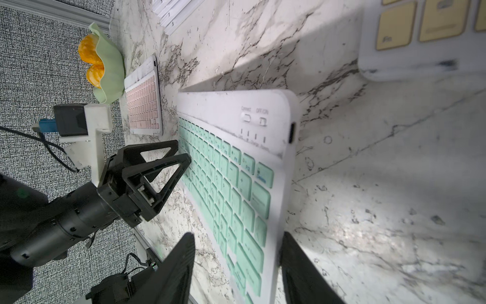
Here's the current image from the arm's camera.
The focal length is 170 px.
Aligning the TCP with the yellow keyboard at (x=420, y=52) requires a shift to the right.
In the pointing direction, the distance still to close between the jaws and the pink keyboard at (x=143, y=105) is 35.1 centimeters.
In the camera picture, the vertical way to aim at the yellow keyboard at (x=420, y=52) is up.
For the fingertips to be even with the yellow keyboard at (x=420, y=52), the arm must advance 3.6 centimeters.
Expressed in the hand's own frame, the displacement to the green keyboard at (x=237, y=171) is 0.0 centimeters left, 2.1 centimeters up and 3.7 centimeters forward.
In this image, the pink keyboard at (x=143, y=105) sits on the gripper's left.
